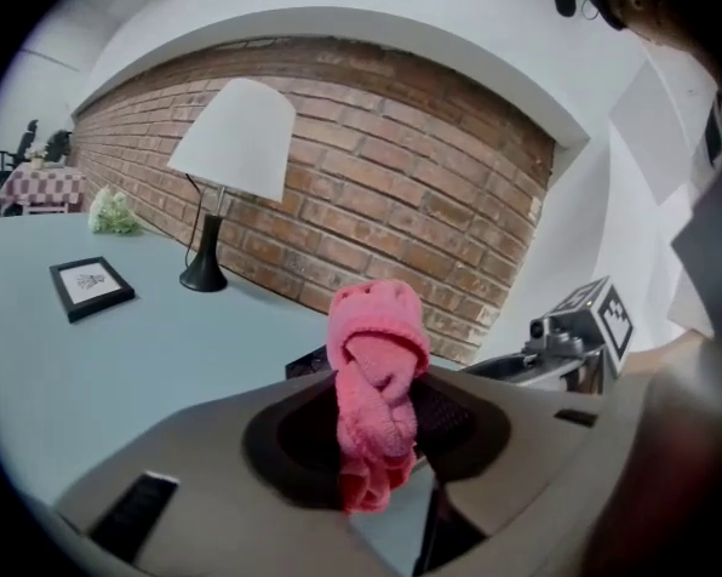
(1) which of point (297, 160) and the cloth at (374, 380) does the camera see from farther away
Tell me briefly.
Solution: Point (297, 160) is more distant.
(2) Relative to the camera, is point (453, 182) nearer than point (215, 383)? (yes/no)
Solution: no
(3) How far does the camera sit from point (445, 376)? Tell me briefly.
Solution: Looks like 2.9 inches.
(4) What is the distance between the camera and point (287, 144)? Tell me briefly.
Solution: I'd say 9.6 inches.
(5) What's the depth to point (416, 217)? Tell me briefly.
Solution: Approximately 13.9 inches.
(6) What's the range from the camera to point (242, 144)? Tell me briefly.
Solution: Close to 6.9 inches.
(7) Could you work out the distance between the cloth at (374, 380) and point (287, 144)? Tell me briefly.
Solution: Roughly 13.9 inches.
